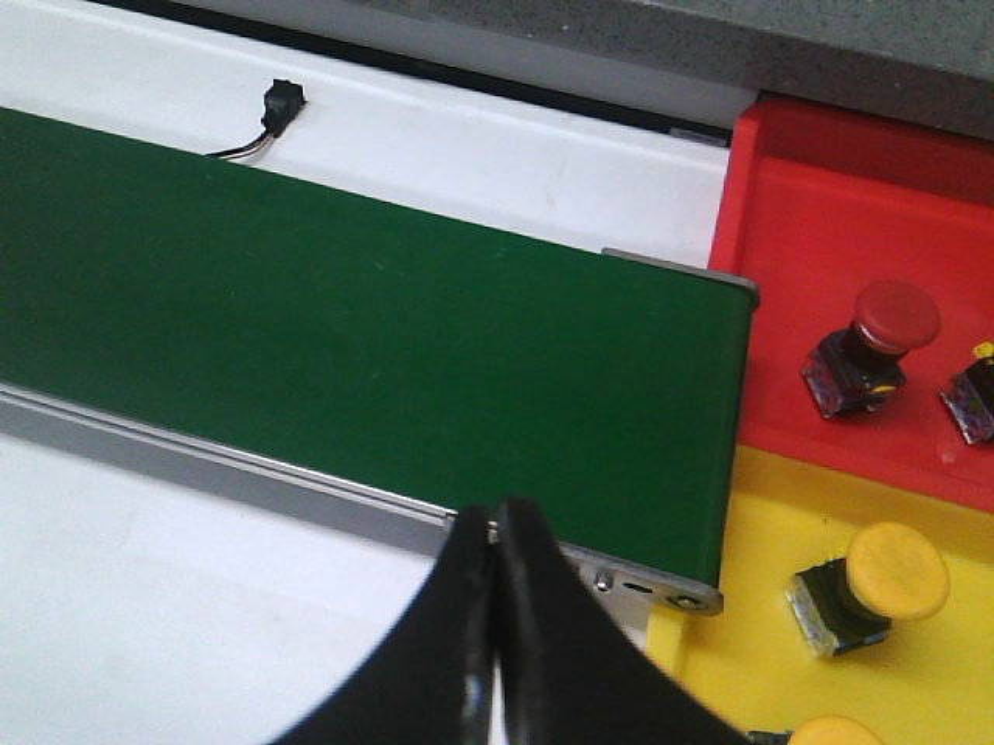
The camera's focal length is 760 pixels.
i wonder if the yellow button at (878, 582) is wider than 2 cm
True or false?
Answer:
True
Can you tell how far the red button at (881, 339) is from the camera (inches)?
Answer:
13.8 in
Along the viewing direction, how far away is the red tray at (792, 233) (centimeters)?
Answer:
47.5 cm
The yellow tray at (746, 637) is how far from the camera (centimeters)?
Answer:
34.9 cm
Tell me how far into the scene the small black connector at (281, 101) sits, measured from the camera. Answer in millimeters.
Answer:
518 mm
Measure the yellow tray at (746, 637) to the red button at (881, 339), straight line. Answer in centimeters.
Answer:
14.8 cm
